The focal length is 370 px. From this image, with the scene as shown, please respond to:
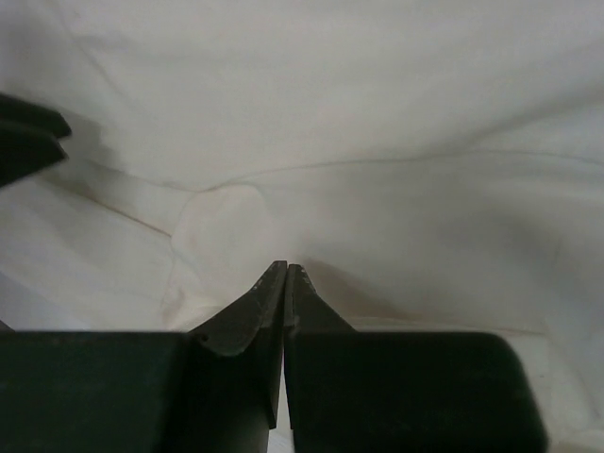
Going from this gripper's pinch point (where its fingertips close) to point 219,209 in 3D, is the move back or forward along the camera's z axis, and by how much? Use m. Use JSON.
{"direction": "forward", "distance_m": 0.036}

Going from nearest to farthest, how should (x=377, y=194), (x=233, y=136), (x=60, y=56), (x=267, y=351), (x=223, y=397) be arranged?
(x=223, y=397) → (x=267, y=351) → (x=377, y=194) → (x=233, y=136) → (x=60, y=56)

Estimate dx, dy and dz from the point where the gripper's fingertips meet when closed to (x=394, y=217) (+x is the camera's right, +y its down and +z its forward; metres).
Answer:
(0.044, -0.023, 0.002)

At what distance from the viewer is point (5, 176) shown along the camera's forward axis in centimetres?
16.9

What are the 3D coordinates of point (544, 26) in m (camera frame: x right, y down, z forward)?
(0.077, -0.065, 0.116)

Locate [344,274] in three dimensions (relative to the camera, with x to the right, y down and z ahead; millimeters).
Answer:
(19, 19, 169)

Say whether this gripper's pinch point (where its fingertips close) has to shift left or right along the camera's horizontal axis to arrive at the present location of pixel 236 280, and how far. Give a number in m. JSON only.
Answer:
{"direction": "left", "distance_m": 0.028}

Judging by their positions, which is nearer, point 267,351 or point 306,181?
point 267,351

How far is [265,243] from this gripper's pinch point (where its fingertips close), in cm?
3.5

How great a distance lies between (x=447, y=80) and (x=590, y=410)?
5.48 inches

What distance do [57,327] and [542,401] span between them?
0.337 metres

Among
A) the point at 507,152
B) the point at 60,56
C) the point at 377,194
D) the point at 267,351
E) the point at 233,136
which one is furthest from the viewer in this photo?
the point at 60,56

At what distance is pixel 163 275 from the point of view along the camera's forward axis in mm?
225

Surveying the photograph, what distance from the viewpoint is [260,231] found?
0.591 feet

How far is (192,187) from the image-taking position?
0.625 feet

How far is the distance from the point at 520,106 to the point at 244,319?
0.114 m

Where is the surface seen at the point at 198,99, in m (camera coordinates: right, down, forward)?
(-0.049, -0.063, 0.175)

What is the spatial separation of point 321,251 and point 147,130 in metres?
0.113

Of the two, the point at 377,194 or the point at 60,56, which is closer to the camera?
the point at 377,194

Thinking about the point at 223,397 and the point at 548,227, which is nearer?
the point at 223,397

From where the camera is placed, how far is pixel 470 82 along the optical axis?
0.128m

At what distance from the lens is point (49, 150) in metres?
0.175

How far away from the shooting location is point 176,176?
0.636ft

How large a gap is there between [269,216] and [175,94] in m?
0.077

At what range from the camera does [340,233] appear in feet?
0.538

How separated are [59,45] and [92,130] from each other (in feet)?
0.158

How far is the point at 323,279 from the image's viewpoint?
0.572ft
